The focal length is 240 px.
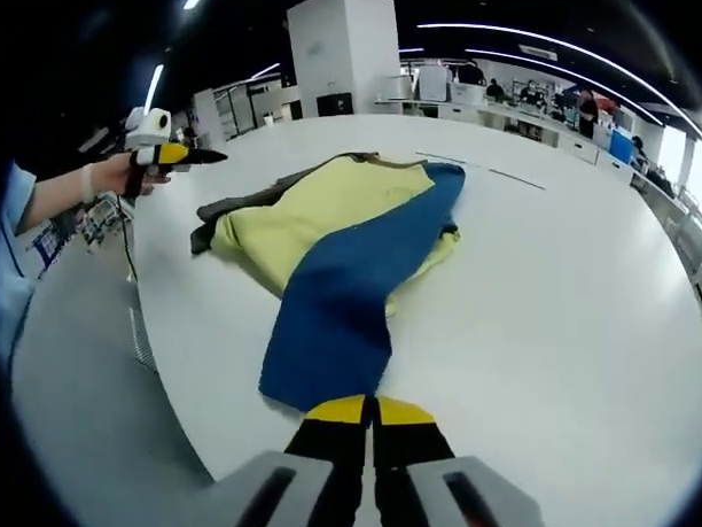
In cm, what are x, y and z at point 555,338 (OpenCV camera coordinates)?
(15.3, 5.3, 12.6)

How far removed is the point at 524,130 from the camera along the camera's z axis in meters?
3.072

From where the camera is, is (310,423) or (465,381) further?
(465,381)

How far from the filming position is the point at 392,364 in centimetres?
14.5

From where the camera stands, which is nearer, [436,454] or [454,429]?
[436,454]

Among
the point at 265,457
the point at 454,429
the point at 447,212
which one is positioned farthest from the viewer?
the point at 447,212

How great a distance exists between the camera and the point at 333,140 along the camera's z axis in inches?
25.15

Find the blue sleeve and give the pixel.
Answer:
(337, 322)

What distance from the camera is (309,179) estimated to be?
13.76 inches

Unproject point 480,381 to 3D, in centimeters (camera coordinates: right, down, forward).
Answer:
(8.0, 7.3, 12.3)

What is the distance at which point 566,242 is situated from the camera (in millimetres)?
202

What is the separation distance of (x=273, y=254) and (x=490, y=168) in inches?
16.10

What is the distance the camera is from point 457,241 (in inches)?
8.94

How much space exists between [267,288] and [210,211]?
0.553 feet

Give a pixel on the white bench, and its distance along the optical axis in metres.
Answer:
[561,299], 0.149 metres

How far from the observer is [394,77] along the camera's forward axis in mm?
1962

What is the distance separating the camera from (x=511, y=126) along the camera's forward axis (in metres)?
3.207

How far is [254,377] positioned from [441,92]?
2.549 metres

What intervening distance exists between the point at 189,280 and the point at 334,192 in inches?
8.74
